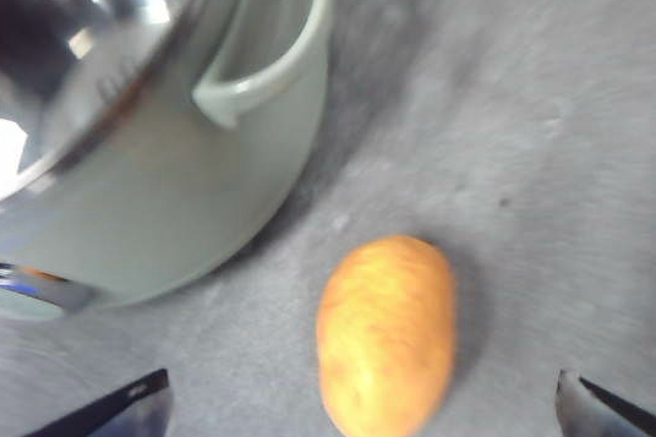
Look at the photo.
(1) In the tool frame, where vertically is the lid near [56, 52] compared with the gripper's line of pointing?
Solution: Should be 0.078 metres up.
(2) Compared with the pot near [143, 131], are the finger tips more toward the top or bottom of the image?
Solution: The finger tips are closer to the bottom edge than the pot near [143, 131].
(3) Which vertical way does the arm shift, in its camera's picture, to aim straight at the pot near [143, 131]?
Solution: Up, in its own frame.
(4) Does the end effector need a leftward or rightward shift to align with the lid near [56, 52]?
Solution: Easy: left.
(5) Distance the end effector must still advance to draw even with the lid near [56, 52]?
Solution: 0.223 metres.
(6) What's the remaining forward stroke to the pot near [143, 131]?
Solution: About 0.074 metres, forward only.
